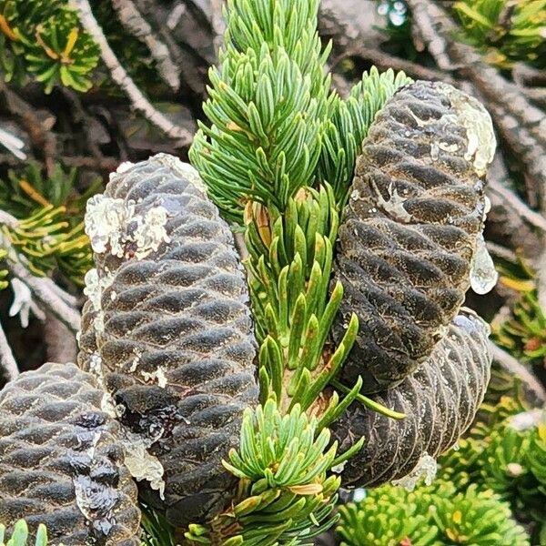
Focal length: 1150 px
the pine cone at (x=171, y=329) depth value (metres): 0.26
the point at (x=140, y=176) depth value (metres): 0.27
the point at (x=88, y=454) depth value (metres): 0.26
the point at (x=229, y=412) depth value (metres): 0.26
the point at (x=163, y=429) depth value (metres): 0.26
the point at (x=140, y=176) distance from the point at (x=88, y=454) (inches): 3
